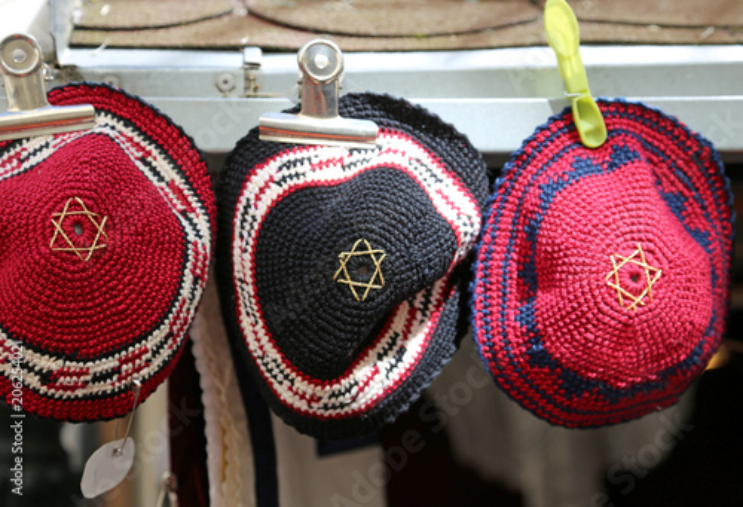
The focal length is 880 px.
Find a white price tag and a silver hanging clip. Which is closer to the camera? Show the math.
White price tag: at (107, 467), depth ≈ 44.8 cm
Silver hanging clip: at (318, 104), depth ≈ 39.5 cm
Comparison: 39.5 < 44.8
Closer: silver hanging clip
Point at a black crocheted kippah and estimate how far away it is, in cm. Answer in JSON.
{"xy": [348, 263], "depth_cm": 39.0}
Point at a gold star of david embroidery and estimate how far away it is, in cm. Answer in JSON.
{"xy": [645, 272], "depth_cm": 40.8}
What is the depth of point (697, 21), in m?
0.518
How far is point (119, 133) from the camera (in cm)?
41.8
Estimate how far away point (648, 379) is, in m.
0.428
